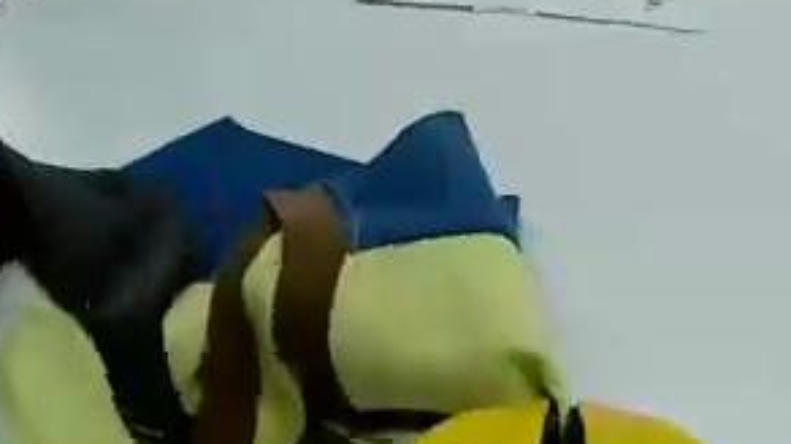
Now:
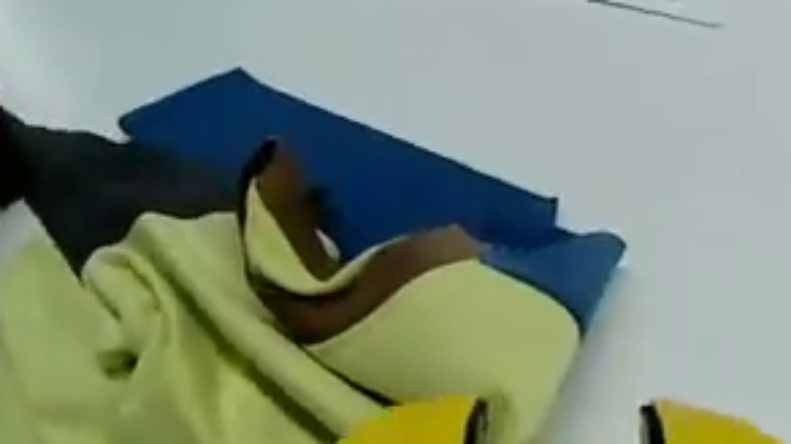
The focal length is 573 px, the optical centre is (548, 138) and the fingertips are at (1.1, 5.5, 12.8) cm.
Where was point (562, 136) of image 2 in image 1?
[552, 155]
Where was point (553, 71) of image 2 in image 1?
[537, 92]
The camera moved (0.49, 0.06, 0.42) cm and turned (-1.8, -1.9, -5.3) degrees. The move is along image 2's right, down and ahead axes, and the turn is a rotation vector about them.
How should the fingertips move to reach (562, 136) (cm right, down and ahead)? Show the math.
In image 1: (552, 155)
Lens distortion: small
Without the rotation = (552, 155) rotated by (1.8, 1.9, 5.3) degrees = (570, 138)
Shift in x = 570 − 562 = 8 px, too small to triangulate
Depth ≈ 29.2 cm
Right of the camera = (x − centre x) × depth / focal length = (562 − 548) × 29.2 / 573 = 0.7 cm
Down from the camera = (y − centre y) × depth / focal length = (136 − 138) × 29.2 / 573 = -0.1 cm
Offset = (right, down, depth) − fingertips = (0.7, -0.1, 29.2) − (1.1, 5.5, 12.8) = (-0.4, -5.6, 16.4) cm
Is that point where the fingertips would close? no
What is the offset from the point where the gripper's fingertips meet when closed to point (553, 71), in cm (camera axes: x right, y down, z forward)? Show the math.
In image 1: (537, 92)
Lens distortion: small
Without the rotation = (537, 92) rotated by (1.8, 1.9, 5.3) degrees = (561, 74)
Shift in x = 561 − 553 = 8 px, too small to triangulate
Depth ≈ 33.8 cm
Right of the camera = (x − centre x) × depth / focal length = (553 − 548) × 33.8 / 573 = 0.3 cm
Down from the camera = (y − centre y) × depth / focal length = (71 − 138) × 33.8 / 573 = -4.0 cm
Offset = (right, down, depth) − fingertips = (0.3, -4.0, 33.8) − (1.1, 5.5, 12.8) = (-0.8, -9.5, 21.0) cm
Is that point where the fingertips would close? no
